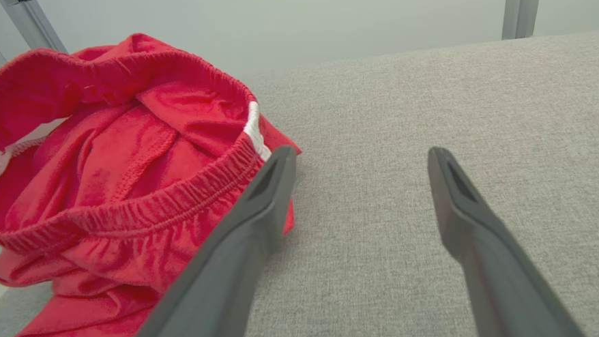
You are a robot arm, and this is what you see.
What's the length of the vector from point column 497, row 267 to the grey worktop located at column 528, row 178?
179 mm
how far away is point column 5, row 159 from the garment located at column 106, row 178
80 mm
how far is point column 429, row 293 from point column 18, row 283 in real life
212 mm
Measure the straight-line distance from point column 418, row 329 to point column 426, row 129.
158 mm
